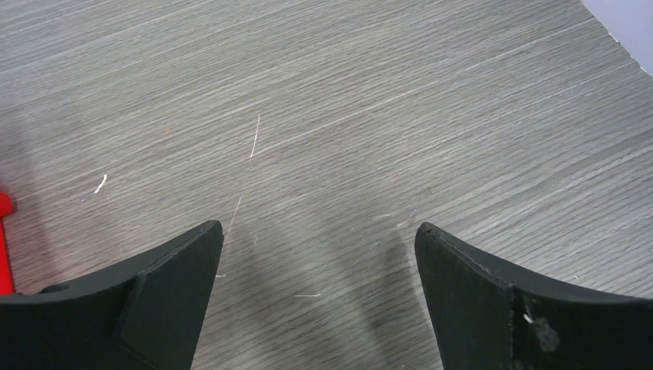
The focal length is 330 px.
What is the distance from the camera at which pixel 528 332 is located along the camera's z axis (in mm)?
68

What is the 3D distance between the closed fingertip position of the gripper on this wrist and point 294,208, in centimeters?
3.5

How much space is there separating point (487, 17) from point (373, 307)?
0.670ft

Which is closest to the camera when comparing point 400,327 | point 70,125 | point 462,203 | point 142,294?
point 142,294

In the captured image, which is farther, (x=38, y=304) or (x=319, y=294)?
(x=319, y=294)

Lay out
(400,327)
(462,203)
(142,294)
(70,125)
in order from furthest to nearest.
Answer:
(70,125) > (462,203) > (400,327) > (142,294)

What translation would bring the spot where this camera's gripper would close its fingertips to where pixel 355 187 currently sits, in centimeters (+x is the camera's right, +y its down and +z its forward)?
(2.1, -1.9, 3.6)

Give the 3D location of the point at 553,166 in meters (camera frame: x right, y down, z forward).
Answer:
(0.130, -0.013, 0.186)

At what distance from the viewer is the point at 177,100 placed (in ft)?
0.683

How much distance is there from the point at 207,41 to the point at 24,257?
0.545ft

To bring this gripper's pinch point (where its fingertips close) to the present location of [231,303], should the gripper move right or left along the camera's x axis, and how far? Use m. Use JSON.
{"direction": "left", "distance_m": 0.043}

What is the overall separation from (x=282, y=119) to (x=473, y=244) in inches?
5.05

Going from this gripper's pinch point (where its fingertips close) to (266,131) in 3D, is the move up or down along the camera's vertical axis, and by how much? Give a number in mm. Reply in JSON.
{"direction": "up", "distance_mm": 52}

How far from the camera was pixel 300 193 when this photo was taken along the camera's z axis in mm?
185

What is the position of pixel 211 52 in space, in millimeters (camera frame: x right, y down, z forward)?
(-74, -91, 220)

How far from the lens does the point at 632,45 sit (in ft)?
0.687

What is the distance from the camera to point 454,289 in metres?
0.105

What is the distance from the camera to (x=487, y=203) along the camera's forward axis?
17.9 cm

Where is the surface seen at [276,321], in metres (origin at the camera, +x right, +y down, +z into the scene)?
(-0.022, 0.065, 0.163)

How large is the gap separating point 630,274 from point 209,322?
0.691 ft

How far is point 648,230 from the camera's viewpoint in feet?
0.564

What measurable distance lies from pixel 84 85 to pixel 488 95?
257mm

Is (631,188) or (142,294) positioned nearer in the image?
(142,294)

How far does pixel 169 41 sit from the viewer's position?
22.5 centimetres

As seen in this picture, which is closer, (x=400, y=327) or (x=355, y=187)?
(x=400, y=327)

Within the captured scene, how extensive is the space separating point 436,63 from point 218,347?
20.6 centimetres

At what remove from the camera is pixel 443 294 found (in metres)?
0.115
